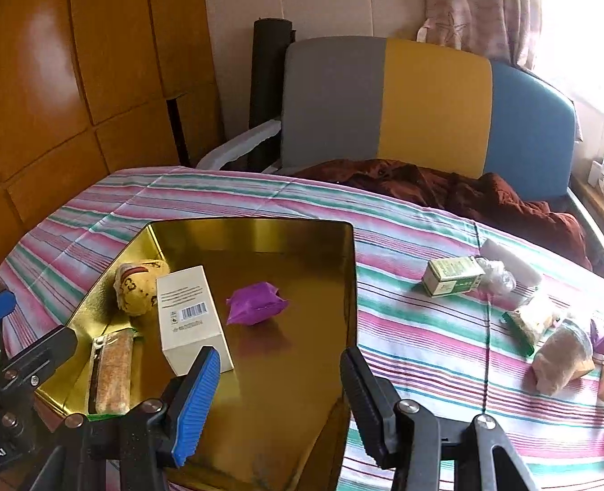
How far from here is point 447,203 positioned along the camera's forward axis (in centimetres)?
68.5

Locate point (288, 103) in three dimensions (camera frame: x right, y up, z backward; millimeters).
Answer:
(-43, 544, -963)

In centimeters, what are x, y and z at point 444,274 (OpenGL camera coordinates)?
(15.4, -2.7, -26.9)

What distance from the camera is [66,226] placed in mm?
477

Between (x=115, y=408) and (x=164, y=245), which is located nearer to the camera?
(x=115, y=408)

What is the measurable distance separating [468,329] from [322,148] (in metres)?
0.864

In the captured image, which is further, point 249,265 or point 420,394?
point 249,265

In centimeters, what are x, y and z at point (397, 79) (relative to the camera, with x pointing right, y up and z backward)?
(32.6, 56.5, -77.3)

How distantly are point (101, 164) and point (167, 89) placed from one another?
1.502 ft

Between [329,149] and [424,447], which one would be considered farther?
[329,149]

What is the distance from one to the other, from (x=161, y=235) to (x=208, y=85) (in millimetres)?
1221

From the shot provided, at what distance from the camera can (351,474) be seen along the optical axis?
0.150 m

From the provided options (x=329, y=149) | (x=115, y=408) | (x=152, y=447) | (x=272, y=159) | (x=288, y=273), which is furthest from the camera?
(x=272, y=159)

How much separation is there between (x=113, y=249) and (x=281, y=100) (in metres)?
0.909

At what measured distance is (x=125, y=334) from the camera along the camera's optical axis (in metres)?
0.228

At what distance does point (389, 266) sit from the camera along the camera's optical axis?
0.326 meters

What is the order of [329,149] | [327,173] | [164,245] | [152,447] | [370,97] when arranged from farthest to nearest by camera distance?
1. [329,149]
2. [370,97]
3. [327,173]
4. [164,245]
5. [152,447]

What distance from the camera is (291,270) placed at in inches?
12.77

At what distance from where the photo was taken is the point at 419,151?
83.8 centimetres

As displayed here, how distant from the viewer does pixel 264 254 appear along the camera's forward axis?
0.347 m

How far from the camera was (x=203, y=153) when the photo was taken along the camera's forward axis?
1.291m

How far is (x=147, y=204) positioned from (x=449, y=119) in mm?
901

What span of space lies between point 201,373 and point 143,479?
53 millimetres
